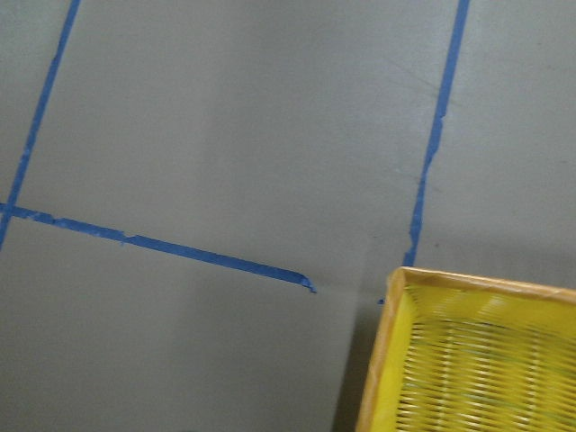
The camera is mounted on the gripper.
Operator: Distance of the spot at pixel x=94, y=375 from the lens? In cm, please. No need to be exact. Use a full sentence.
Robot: The distance between the lens and the spot at pixel x=94, y=375 is 39 centimeters.
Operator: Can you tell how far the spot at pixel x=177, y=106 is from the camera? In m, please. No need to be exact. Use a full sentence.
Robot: The camera sees the spot at pixel x=177, y=106 at a depth of 0.42 meters.
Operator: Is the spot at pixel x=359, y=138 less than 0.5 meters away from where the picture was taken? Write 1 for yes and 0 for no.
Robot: 1
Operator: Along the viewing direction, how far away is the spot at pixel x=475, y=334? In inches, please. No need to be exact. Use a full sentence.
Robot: In this image, the depth of the spot at pixel x=475, y=334 is roughly 14 inches.
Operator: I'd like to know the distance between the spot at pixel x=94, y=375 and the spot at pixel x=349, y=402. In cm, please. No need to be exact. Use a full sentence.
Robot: The spot at pixel x=94, y=375 and the spot at pixel x=349, y=402 are 24 centimeters apart.
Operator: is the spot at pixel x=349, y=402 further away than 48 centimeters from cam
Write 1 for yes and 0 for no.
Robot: 0
